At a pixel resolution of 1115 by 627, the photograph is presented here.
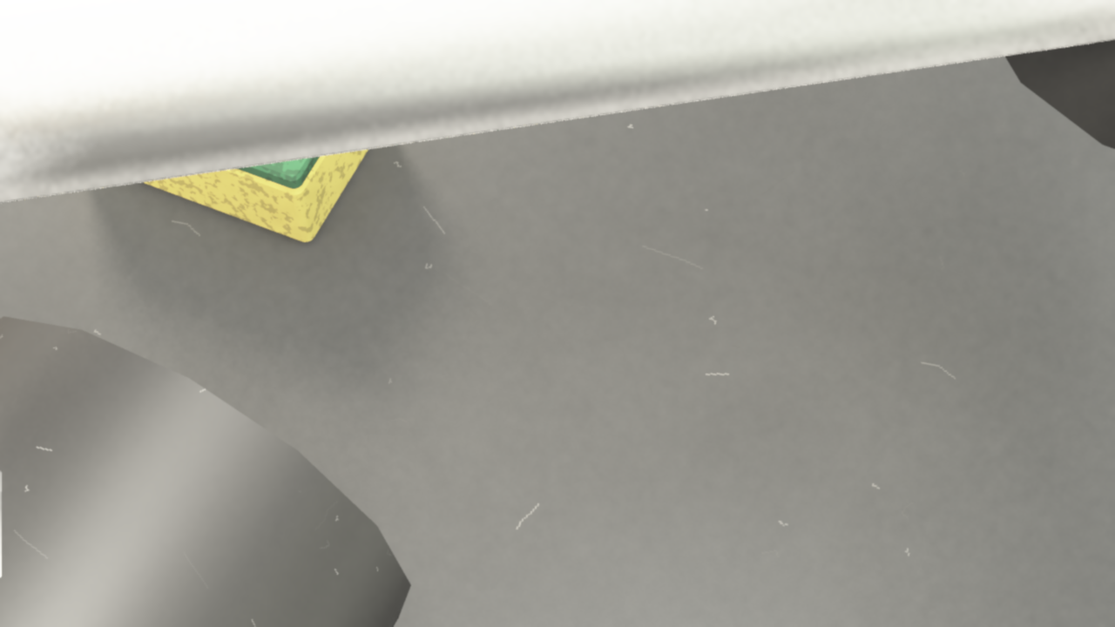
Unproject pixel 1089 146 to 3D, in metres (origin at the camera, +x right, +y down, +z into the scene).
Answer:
(0.176, -0.055, 0.570)

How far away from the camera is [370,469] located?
507 millimetres

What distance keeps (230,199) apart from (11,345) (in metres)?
0.268

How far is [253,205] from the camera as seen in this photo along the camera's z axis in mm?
542

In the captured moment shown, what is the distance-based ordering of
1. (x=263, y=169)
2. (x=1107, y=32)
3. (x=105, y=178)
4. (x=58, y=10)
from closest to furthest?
(x=58, y=10)
(x=105, y=178)
(x=1107, y=32)
(x=263, y=169)

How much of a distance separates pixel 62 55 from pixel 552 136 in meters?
0.353

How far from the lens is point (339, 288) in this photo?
21.30 inches

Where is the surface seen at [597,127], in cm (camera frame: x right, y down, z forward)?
(1.3, -6.2, 57.5)

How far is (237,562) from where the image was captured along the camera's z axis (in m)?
0.265

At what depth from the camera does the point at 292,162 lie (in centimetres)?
52.3

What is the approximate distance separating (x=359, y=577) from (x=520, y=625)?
0.670 ft

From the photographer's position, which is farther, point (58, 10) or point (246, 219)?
point (246, 219)

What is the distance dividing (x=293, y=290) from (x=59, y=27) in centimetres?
31.8

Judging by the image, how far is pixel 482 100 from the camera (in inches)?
10.10

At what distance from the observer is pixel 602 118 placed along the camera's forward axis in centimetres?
57.7

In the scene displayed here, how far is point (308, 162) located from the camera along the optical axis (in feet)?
1.718

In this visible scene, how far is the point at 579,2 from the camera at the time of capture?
0.247 meters

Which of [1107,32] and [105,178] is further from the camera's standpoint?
[1107,32]

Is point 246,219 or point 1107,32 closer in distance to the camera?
point 1107,32

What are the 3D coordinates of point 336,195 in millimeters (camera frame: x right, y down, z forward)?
(-71, -38, 555)

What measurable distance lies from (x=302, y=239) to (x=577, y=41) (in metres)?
0.307

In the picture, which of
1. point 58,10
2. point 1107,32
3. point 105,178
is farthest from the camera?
point 1107,32

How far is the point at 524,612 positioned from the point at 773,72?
24.7 centimetres
